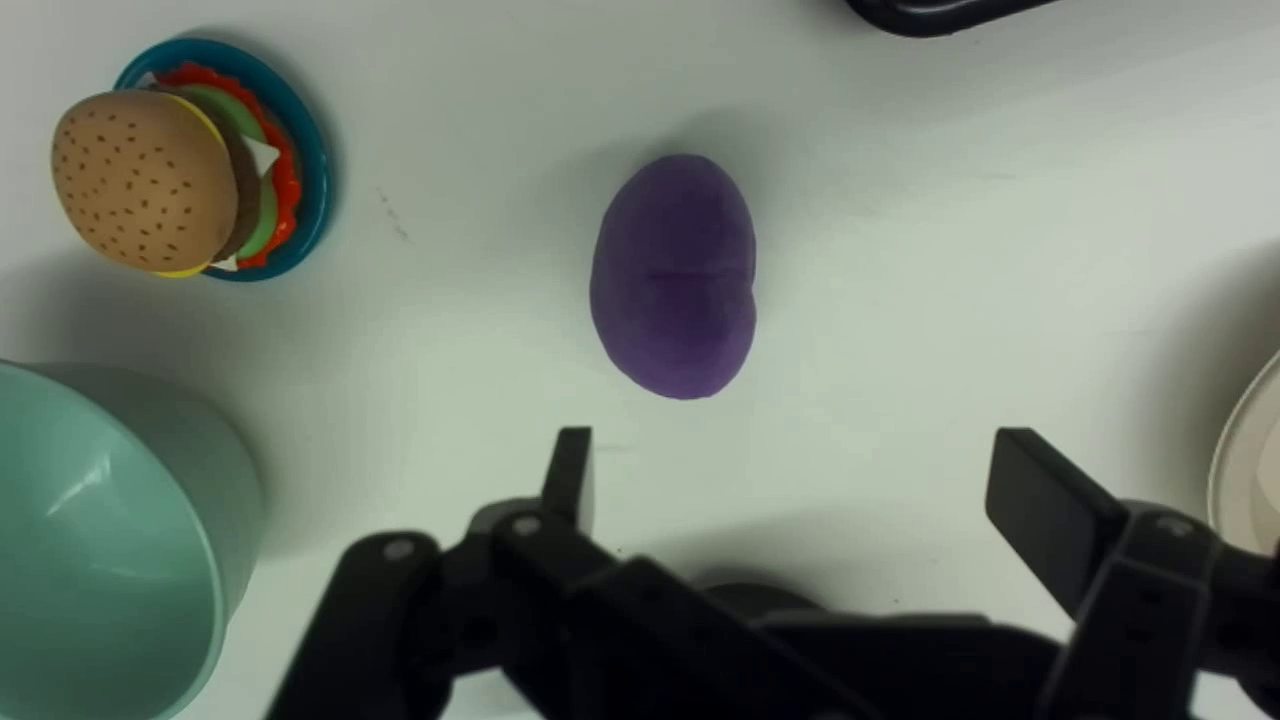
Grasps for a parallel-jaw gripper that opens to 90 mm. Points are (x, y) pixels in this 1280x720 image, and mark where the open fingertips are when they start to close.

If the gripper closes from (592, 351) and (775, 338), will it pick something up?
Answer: Yes

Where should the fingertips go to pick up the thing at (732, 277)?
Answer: [[564, 283], [784, 267]]

